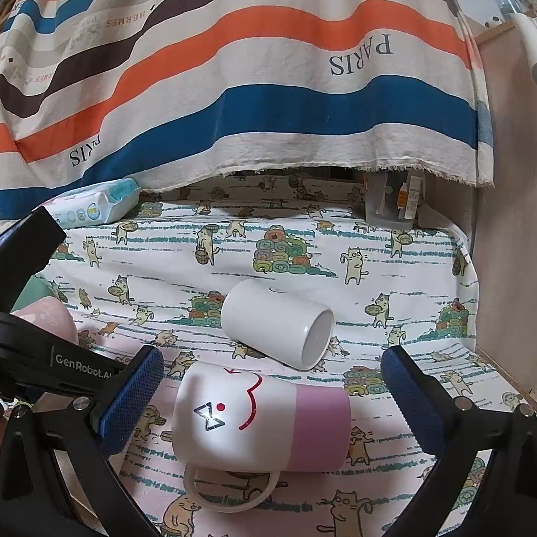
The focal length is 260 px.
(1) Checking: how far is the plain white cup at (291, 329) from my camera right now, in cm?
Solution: 26.3 cm.
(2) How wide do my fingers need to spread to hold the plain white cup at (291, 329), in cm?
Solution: 7.4 cm.
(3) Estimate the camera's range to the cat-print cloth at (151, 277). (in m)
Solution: 0.354 m.
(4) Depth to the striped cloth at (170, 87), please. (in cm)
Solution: 30.5 cm.
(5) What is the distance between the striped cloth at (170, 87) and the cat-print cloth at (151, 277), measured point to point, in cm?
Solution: 29.6 cm.
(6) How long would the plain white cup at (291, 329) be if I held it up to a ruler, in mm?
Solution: 132 mm.
